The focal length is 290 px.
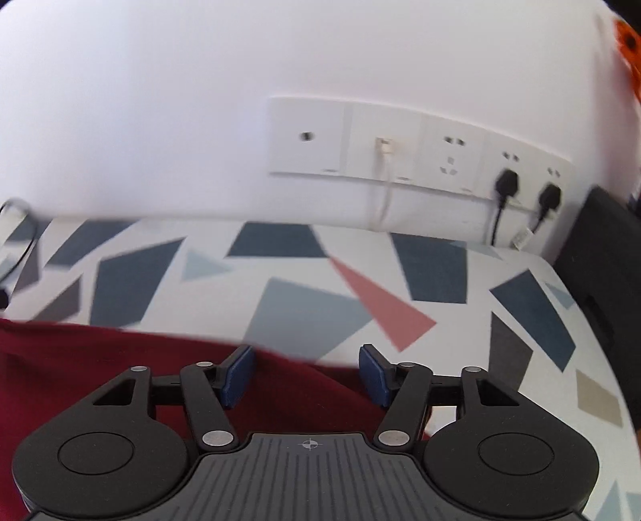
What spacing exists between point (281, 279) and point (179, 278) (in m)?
0.104

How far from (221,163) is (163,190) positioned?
9.5cm

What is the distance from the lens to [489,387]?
74mm

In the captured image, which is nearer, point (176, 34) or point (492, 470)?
point (492, 470)

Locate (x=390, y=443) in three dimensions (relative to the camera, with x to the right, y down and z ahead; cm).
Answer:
(1.8, 3.5, 5.5)

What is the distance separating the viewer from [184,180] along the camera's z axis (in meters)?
0.350

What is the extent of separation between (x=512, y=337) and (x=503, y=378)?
2.16 inches

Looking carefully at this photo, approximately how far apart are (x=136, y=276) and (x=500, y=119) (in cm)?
45.5

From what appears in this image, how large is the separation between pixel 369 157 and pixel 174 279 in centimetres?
25.0

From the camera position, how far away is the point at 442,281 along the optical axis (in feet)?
0.973

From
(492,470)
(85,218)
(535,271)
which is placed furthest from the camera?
(85,218)

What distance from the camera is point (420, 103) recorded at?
0.276m

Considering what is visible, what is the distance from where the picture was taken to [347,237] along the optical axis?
1.156 ft

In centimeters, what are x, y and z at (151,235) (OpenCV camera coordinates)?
(-19.6, -5.2, 34.2)

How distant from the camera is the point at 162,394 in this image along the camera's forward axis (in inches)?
3.20

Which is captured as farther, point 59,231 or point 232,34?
point 59,231

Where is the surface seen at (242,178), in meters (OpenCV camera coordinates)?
(-0.078, -0.118, 0.349)

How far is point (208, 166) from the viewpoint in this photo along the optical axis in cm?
33.9

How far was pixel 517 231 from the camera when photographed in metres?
0.356

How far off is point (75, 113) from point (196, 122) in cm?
20.4

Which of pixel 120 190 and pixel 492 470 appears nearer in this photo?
pixel 492 470

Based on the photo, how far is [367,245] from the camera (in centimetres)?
34.0

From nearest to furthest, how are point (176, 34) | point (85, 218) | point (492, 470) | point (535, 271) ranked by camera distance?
point (492, 470) < point (176, 34) < point (535, 271) < point (85, 218)
